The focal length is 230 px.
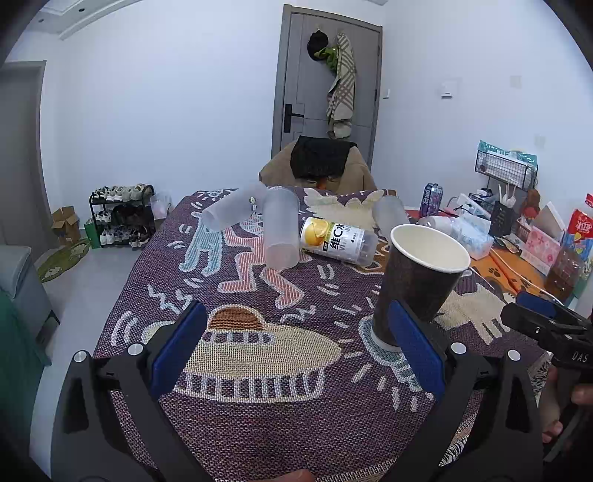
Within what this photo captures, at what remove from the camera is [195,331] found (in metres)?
0.093

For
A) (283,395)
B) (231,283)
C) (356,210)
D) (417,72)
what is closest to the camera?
(283,395)

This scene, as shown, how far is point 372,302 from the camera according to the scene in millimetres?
312

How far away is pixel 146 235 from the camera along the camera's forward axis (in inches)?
64.43

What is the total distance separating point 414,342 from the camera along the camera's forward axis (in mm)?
79

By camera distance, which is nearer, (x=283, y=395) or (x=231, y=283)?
(x=283, y=395)

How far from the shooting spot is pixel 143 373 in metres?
0.054

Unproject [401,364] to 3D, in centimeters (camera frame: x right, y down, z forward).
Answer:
(12.4, 14.9, 21.6)

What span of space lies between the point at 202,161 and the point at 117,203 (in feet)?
2.723

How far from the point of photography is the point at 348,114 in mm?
1541

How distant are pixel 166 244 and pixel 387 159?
5.713 feet

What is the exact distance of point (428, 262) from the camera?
0.724 feet

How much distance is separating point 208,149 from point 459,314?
1.863 m

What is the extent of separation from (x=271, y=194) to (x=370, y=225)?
10.08 inches

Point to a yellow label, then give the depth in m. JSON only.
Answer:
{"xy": [337, 241], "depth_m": 0.374}

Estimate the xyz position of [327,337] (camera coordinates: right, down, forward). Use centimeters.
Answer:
(3.7, 12.0, 25.4)

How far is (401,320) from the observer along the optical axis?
95 millimetres

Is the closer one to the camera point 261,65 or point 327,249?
point 327,249
